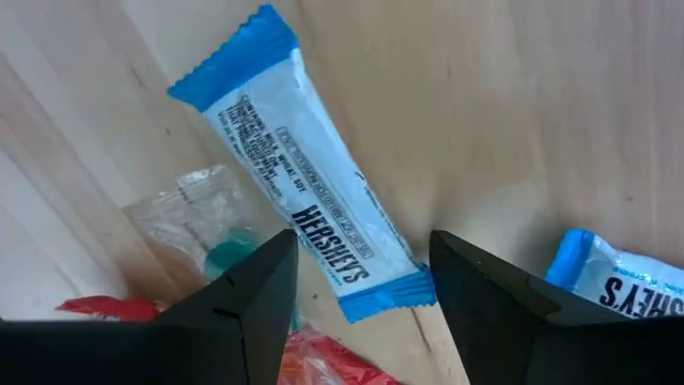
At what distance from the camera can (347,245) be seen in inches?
4.26

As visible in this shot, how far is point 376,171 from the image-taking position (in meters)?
0.106

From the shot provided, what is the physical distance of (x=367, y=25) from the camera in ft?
0.293

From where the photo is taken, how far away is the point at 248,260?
8.2cm

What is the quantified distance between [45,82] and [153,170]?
0.137 ft

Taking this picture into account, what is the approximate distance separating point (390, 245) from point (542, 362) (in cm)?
5.3

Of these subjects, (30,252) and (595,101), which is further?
(30,252)

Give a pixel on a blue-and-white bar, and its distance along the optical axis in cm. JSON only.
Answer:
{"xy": [310, 203], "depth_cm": 10.3}

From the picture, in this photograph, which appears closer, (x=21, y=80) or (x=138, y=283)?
(x=21, y=80)

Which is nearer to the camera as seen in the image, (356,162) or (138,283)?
(356,162)

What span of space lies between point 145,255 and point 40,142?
0.052 meters

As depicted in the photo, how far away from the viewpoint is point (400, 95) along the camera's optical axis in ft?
0.313

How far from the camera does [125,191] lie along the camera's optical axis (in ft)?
0.403

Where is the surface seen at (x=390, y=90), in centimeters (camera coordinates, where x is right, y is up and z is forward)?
(1.4, 2.7, 9.5)

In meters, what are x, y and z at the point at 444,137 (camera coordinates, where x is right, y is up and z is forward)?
(0.029, 0.015, 0.098)

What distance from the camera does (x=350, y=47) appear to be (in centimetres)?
9.2

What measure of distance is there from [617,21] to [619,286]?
0.071 metres

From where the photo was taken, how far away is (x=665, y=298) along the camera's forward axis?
97 millimetres
